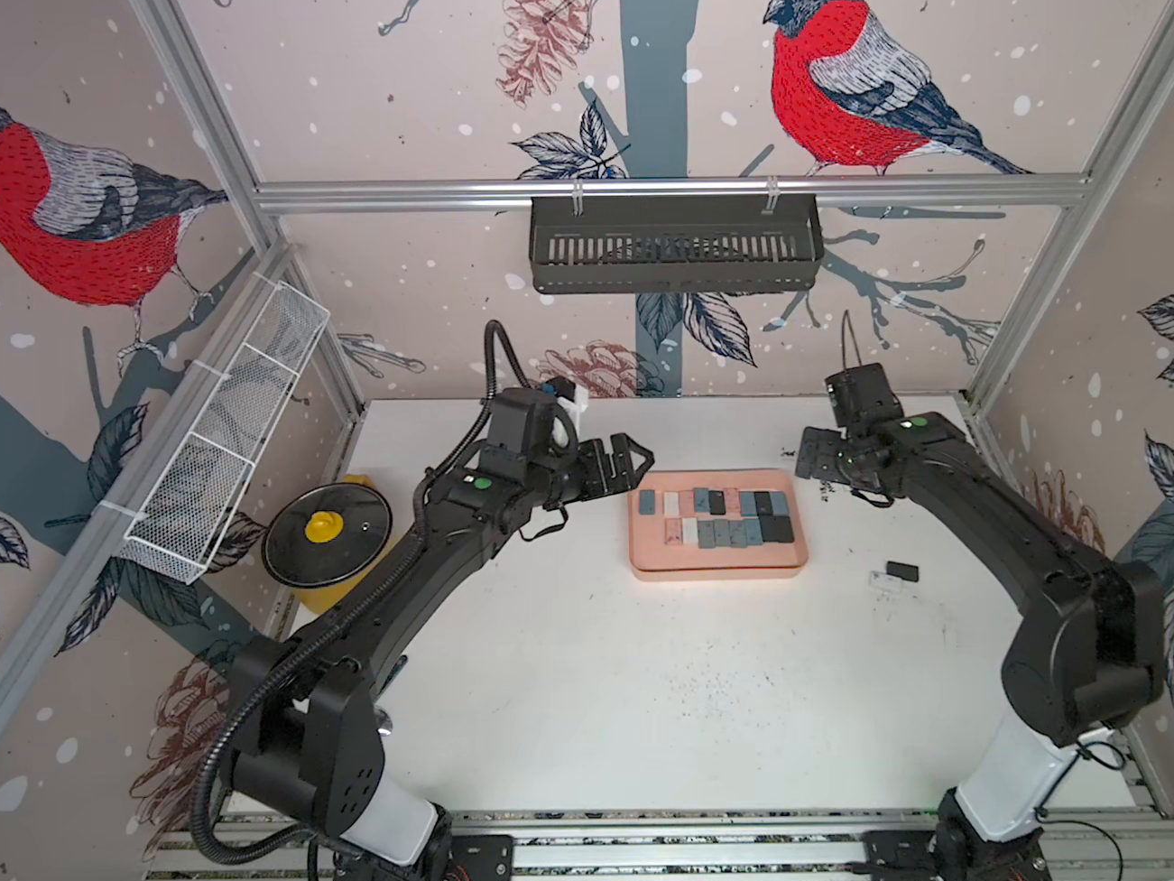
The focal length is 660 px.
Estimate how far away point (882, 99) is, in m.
0.882
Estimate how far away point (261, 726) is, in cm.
44.0
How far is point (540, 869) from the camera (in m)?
0.759
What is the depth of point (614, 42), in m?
0.829
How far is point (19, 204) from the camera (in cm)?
61.6
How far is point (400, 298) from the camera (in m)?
1.096
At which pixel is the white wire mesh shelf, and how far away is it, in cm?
(183, 522), 80.1 cm
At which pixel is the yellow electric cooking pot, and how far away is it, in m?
(319, 537), 0.882 m
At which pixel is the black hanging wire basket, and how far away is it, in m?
(599, 249), 1.078 m
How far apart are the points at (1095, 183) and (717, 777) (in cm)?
96.1
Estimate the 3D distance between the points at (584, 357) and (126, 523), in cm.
73.4
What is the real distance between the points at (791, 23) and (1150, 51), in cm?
44.2
